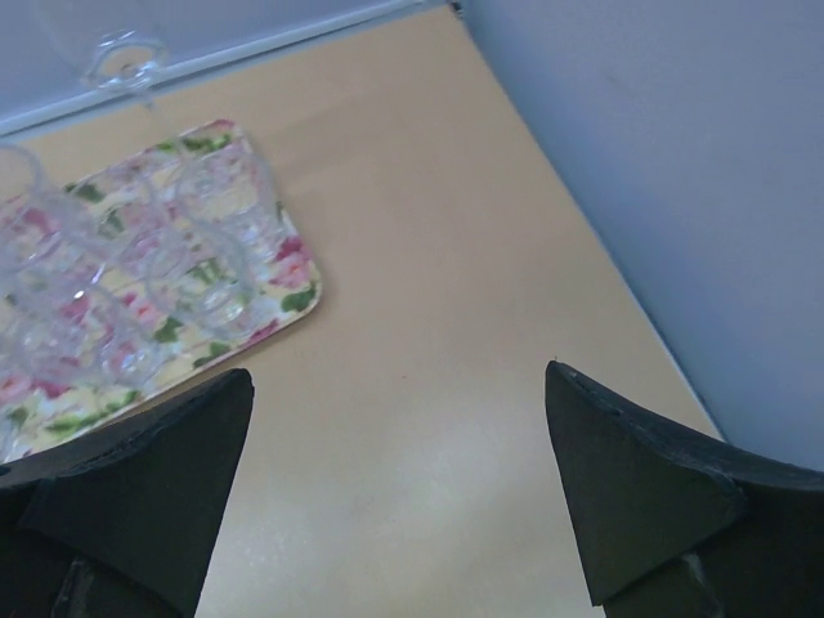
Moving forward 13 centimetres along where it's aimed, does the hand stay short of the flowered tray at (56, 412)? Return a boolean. False
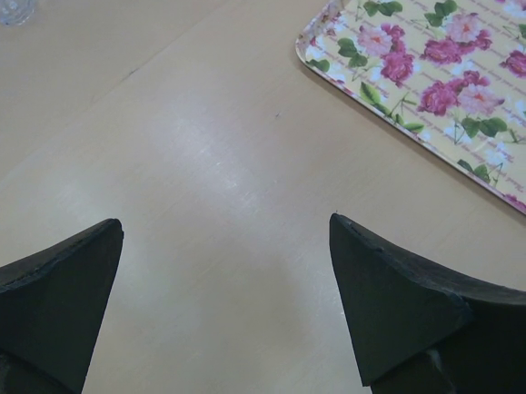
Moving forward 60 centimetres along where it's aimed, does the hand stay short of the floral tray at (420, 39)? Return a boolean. False
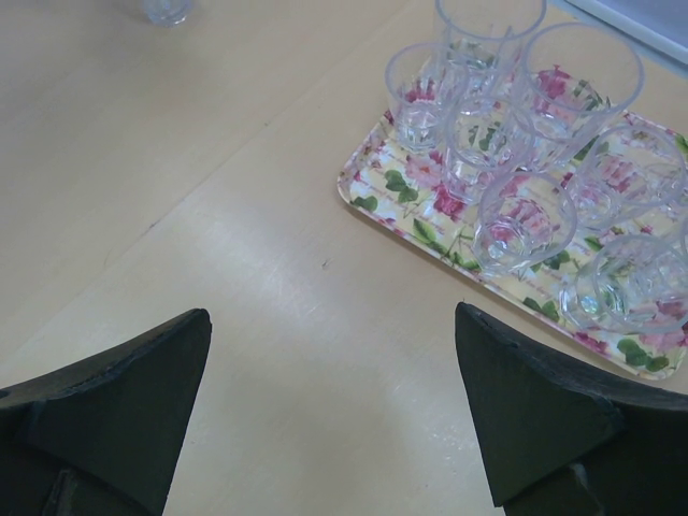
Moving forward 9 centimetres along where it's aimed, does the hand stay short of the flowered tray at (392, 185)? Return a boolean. True
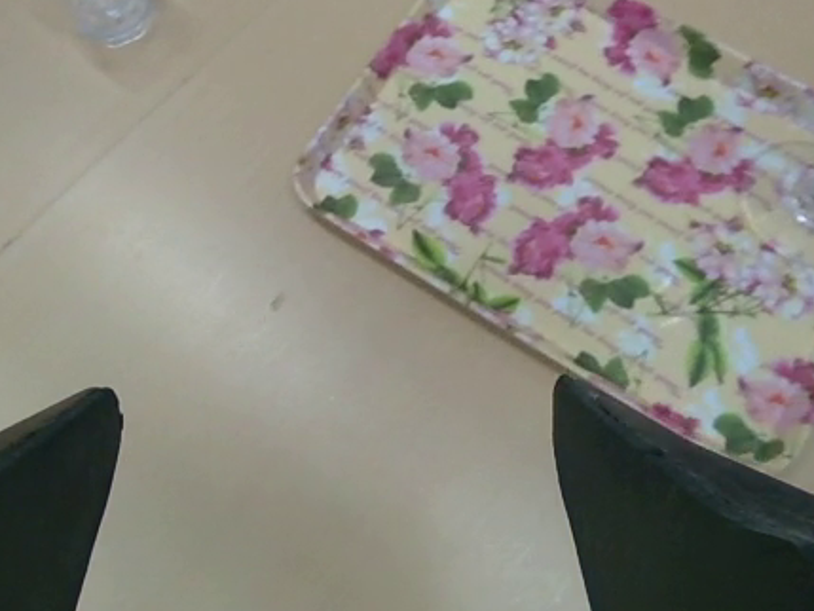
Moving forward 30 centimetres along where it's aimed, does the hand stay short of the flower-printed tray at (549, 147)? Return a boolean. False
